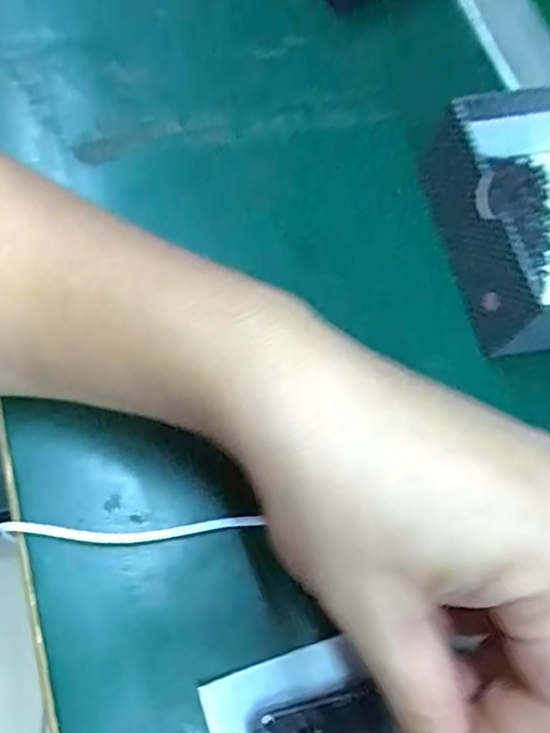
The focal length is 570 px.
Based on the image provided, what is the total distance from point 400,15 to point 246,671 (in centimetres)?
37.6

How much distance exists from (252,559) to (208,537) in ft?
0.064

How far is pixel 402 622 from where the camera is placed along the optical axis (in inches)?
5.86

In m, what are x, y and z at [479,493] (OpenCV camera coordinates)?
(0.046, 0.030, 0.138)

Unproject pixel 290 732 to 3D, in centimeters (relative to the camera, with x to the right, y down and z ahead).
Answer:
(0.5, 13.3, 19.5)

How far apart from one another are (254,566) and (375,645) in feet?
0.259

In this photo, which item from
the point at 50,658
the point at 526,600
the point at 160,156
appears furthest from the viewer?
the point at 160,156

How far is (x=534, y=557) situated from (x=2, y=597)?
0.359 metres

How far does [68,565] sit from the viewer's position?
207 millimetres

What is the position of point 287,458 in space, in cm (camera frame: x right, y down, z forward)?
(0.2, 2.5, 15.4)

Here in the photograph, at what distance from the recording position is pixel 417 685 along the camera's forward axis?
6.03 inches

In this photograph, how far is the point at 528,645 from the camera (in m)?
0.138

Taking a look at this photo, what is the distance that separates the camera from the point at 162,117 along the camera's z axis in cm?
30.5

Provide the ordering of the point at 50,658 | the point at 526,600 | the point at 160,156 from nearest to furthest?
the point at 526,600
the point at 50,658
the point at 160,156

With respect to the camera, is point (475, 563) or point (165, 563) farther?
point (165, 563)

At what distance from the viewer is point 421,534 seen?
0.458 feet

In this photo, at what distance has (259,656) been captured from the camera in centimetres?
20.8

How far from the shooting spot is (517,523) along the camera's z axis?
0.441 feet

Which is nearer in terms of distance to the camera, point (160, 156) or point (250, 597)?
point (250, 597)

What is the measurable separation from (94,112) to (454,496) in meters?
0.263

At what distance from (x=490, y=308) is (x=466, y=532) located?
0.521 feet

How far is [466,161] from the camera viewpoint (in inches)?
11.36

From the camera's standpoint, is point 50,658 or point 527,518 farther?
point 50,658
